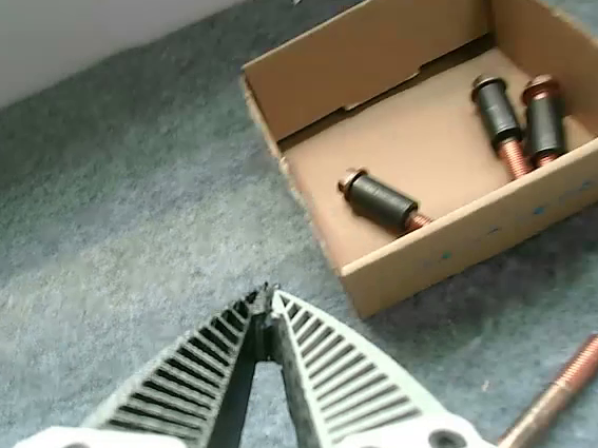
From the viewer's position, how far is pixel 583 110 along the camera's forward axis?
248 millimetres

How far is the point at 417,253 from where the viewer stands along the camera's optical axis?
20.2 cm

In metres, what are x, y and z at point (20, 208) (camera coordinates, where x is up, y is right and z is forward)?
(0.012, -0.213, 0.363)

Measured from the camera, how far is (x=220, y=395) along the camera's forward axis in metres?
0.089

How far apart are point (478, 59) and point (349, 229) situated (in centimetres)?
14.0

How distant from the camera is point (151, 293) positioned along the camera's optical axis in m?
0.284

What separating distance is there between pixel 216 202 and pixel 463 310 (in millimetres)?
163

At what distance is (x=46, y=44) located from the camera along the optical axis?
1.361 feet

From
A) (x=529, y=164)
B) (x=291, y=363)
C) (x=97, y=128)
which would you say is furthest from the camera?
(x=97, y=128)

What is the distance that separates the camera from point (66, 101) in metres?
0.420

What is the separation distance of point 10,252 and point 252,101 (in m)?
0.214

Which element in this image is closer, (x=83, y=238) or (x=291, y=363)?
(x=291, y=363)

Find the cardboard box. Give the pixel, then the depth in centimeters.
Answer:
[485, 231], 20.9 centimeters

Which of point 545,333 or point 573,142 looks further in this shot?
point 573,142

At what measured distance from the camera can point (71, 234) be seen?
1.086 feet

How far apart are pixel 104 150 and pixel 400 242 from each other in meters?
0.268

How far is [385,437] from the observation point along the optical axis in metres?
0.074

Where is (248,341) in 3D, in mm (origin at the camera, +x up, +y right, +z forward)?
(-28, -12, 113)
